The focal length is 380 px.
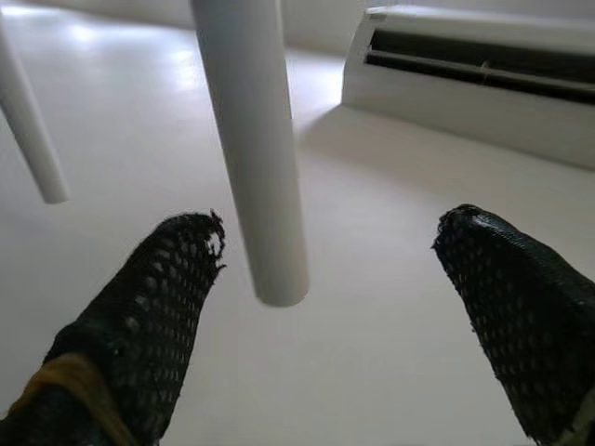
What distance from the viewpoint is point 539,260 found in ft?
0.228

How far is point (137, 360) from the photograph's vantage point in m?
0.061

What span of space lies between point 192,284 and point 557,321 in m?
0.068

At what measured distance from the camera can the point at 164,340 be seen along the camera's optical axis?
6.8 cm

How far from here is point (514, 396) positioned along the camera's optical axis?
0.074 m

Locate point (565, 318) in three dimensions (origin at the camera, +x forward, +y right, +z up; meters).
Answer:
(0.060, 0.042, -0.016)

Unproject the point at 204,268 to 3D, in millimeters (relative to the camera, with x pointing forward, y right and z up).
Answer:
(89, -22, -12)

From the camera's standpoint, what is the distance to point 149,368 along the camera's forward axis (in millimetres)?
64

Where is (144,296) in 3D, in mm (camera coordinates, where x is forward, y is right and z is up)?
(66, -27, -14)

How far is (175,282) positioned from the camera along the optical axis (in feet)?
0.245

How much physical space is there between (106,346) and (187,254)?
27 mm

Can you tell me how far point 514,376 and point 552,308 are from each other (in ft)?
0.060

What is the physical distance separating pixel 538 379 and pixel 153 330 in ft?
0.219

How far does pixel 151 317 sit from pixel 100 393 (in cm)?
1.4

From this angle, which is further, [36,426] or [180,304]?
[180,304]

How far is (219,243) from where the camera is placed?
9.6 cm

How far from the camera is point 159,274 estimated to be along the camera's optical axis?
0.071 meters

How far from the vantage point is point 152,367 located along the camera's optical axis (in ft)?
0.211
